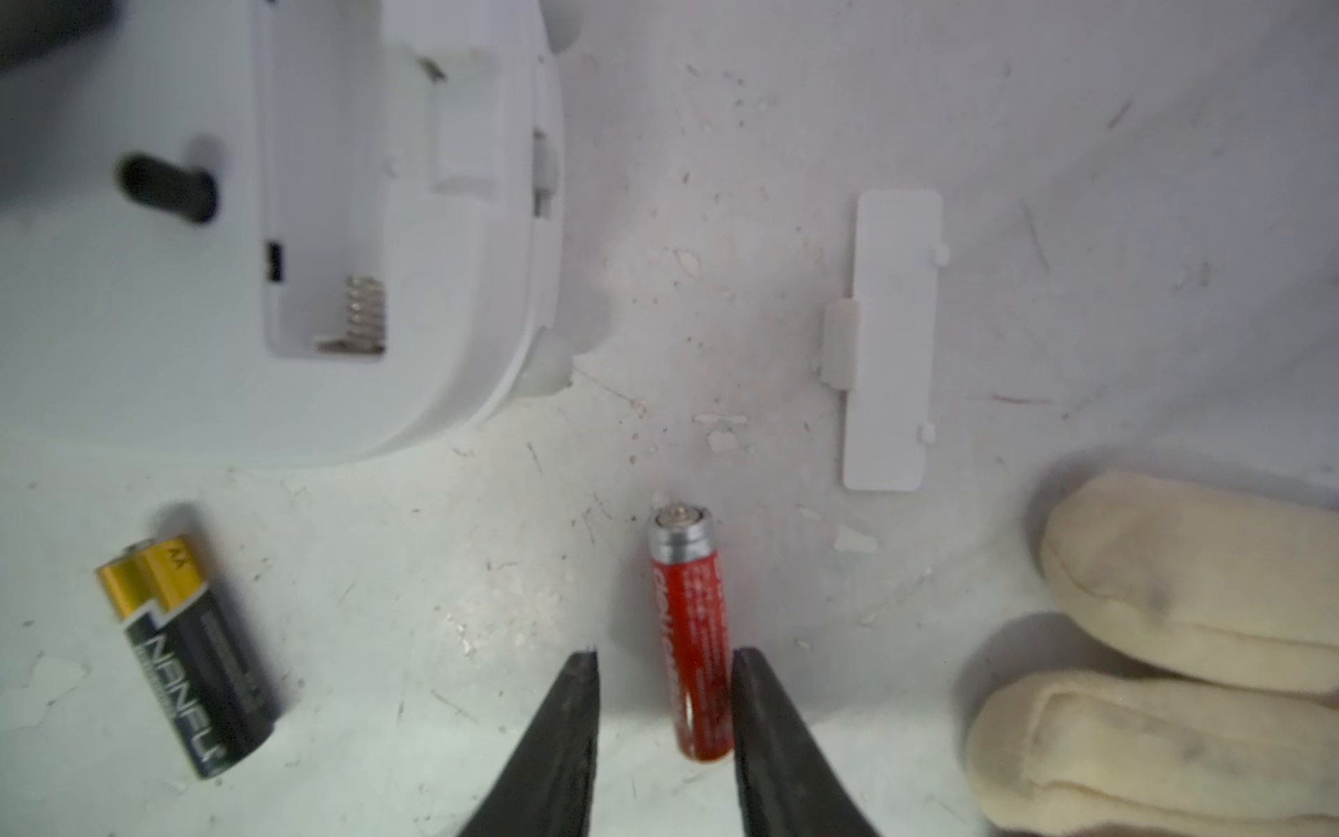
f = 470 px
### Grasp planning: width of the white compartment cover? Answer in centimeters. Leave out the unit.
2.4

### how far the white compartment cover near [887, 342] from the black-and-gold battery near [189, 653]
Answer in centimeters. Leave out the unit.
16.2

### What does the red battery near [687, 639] measure across? Answer in centimeters. Leave out the unit.
1.3

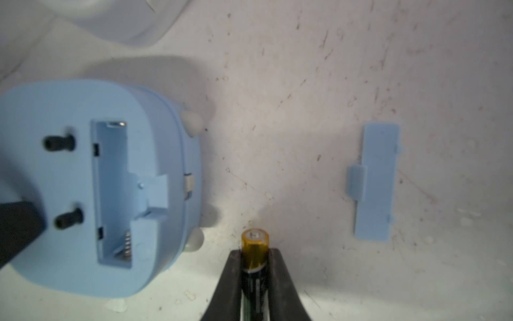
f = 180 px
### how far the cover near [373, 183] from the alarm near [96, 180]
Answer in centimeters. Leave out the unit.
13.0

